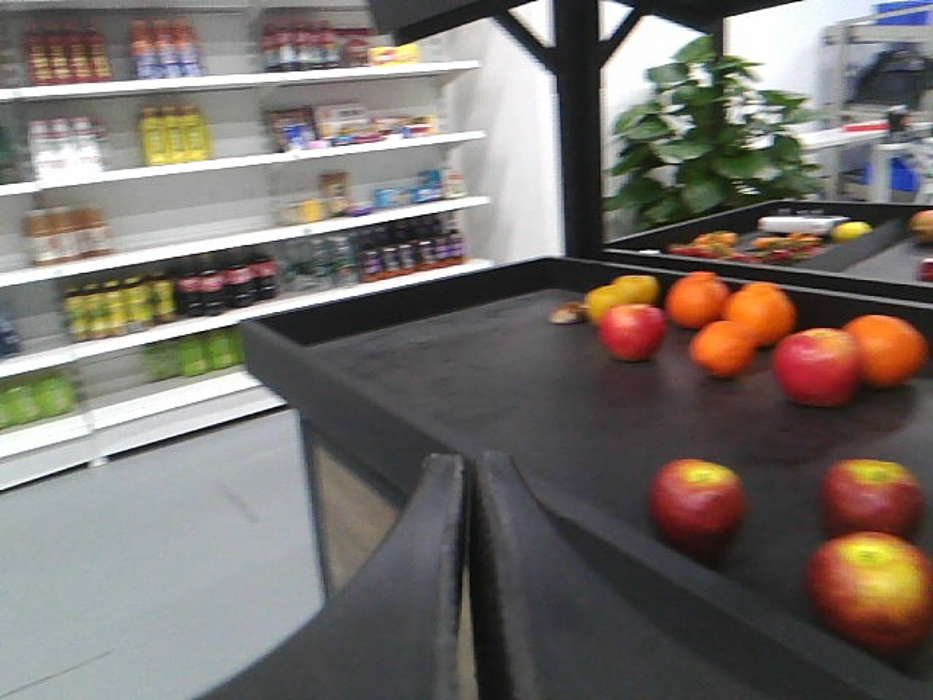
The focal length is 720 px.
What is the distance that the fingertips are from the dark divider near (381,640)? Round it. Approx. 2 inches.
